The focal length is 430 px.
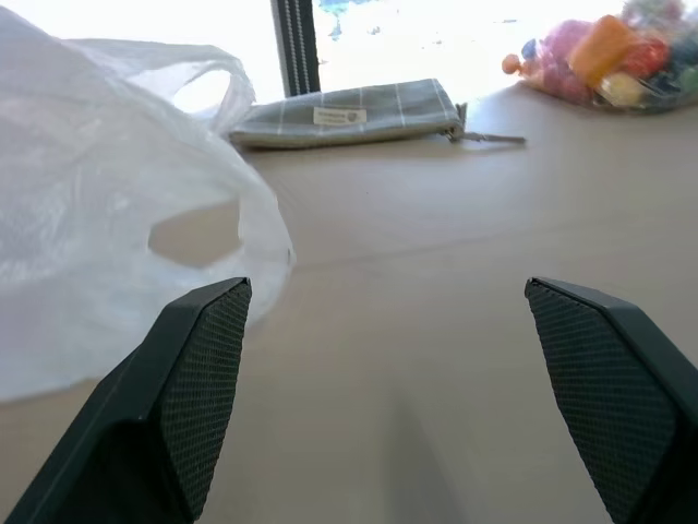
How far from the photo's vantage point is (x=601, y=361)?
0.074 m

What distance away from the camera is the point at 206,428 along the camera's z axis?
0.239 ft

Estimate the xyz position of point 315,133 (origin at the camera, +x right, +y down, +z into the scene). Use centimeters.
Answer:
(-3.3, -12.7, 42.0)

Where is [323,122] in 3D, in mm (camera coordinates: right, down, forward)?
(-26, -142, 433)

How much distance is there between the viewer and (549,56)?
1.577ft

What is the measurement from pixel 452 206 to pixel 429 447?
18.8 cm

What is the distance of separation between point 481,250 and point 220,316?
0.189 meters

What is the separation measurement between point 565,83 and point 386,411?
45.2cm

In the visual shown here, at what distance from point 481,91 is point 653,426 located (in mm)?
552

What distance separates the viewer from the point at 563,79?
1.518ft

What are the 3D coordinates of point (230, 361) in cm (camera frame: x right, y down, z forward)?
(-2.5, 2.0, 8.9)

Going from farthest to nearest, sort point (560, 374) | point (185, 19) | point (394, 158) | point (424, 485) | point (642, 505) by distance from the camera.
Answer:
point (185, 19) → point (394, 158) → point (424, 485) → point (560, 374) → point (642, 505)

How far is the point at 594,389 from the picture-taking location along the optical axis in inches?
2.99

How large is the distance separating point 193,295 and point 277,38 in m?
0.696

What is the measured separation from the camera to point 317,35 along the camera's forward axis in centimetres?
68.9

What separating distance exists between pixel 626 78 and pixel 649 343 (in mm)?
443

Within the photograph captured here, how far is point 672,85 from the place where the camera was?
0.404 metres

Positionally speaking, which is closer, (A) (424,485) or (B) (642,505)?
(B) (642,505)

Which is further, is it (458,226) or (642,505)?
(458,226)

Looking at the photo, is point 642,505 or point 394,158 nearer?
point 642,505

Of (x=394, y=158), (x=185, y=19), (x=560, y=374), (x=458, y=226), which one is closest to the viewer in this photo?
(x=560, y=374)

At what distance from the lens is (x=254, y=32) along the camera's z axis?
26.08 inches

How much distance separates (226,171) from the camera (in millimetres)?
171
